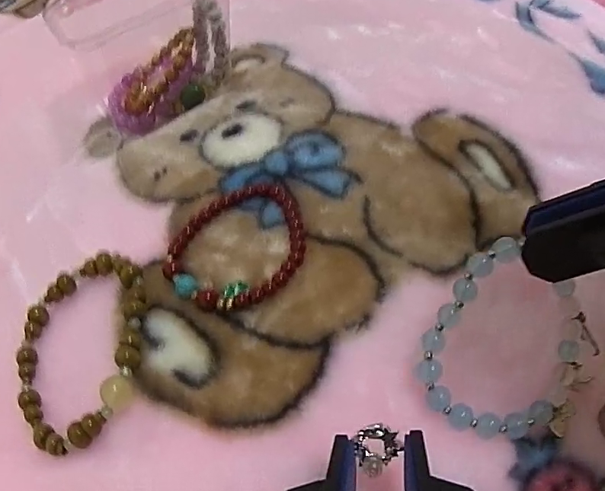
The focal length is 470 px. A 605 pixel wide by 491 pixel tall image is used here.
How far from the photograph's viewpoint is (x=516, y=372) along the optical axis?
0.14 metres

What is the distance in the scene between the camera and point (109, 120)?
258mm

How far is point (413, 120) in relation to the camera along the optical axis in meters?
0.23

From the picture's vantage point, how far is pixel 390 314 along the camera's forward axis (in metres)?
0.16

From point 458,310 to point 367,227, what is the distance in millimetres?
49

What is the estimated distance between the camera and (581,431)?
127mm

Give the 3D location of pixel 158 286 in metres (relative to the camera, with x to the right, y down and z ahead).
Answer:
(-0.055, 0.014, 0.172)

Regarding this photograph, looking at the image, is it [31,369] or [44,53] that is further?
[44,53]

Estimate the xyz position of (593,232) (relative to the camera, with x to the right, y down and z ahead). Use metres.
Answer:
(0.077, -0.006, 0.108)

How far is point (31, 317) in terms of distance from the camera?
0.536ft

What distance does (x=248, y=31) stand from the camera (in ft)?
1.01

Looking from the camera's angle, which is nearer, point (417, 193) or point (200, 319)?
point (200, 319)

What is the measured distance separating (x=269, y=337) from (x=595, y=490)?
122 millimetres

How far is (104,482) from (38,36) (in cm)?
39.4

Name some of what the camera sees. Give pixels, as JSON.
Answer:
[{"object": "brown bead bracelet", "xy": [79, 352]}, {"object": "clear plastic box", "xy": [139, 3]}, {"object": "pale blue bead bracelet", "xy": [452, 352]}, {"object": "red bead bracelet", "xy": [238, 253]}, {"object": "small silver ring", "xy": [376, 444]}]

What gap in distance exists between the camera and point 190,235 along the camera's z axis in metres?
0.19

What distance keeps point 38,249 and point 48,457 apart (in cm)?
10.1

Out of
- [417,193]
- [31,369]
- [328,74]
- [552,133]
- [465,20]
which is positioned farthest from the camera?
[465,20]
